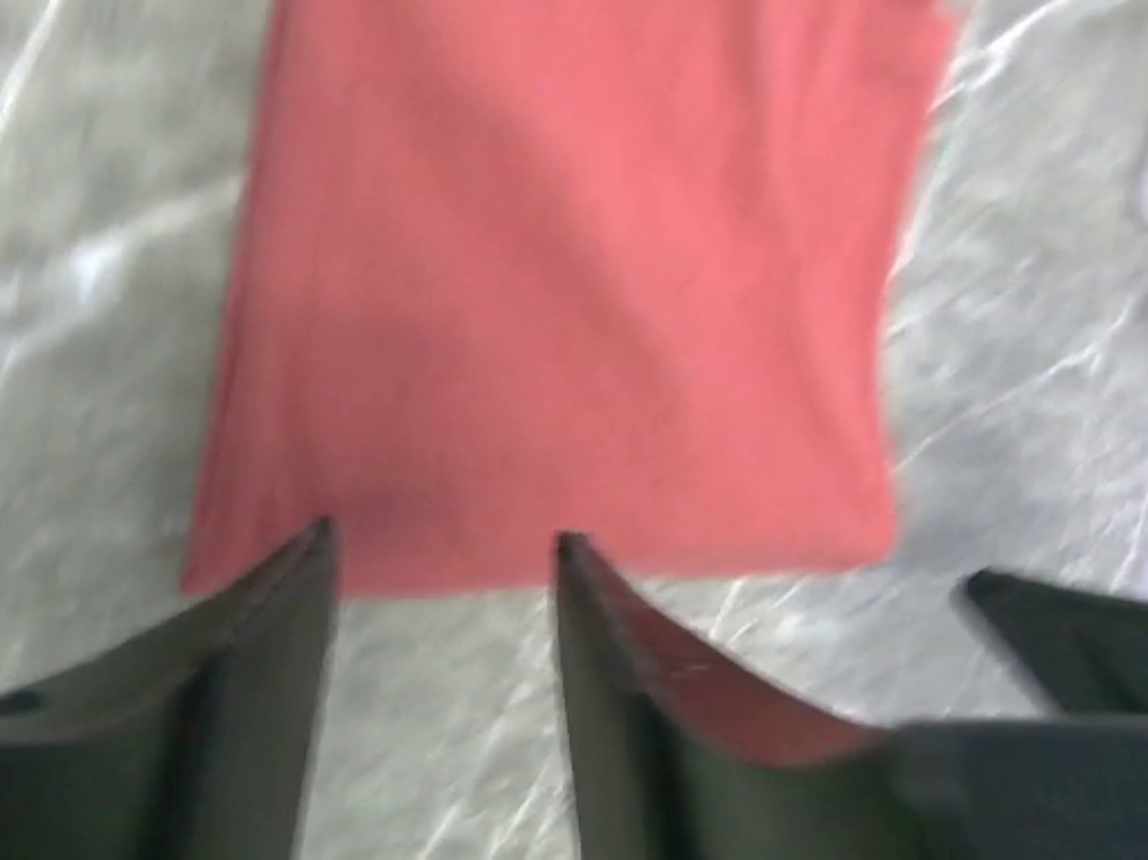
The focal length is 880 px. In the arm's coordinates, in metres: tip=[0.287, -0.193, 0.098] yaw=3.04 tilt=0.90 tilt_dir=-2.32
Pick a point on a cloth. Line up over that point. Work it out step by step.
Cloth: at (588, 145)
Going straight down, the gripper lands at: (257, 462)
Error right in the picture ≈ 0.097 m
Error up in the picture ≈ 0.079 m
Picture right, in the arm's axes = (cos(yaw), sin(yaw)) = (cos(3.04), sin(3.04)) = (-0.995, 0.101)
Picture up, in the arm's axes = (-sin(yaw), cos(yaw)) = (-0.101, -0.995)
Move = error right × picture right + error up × picture up = 0.097 × (-0.995, 0.101) + 0.079 × (-0.101, -0.995) = (-0.104, -0.069) m
New position = tip + move = (0.287, -0.193) + (-0.104, -0.069) = (0.183, -0.262) m
Distance to move = √((-0.104)² + (-0.069)²) = 0.125 m
Lined up already (within 0.02 m)? 0.125 ≥ 0.02, so no
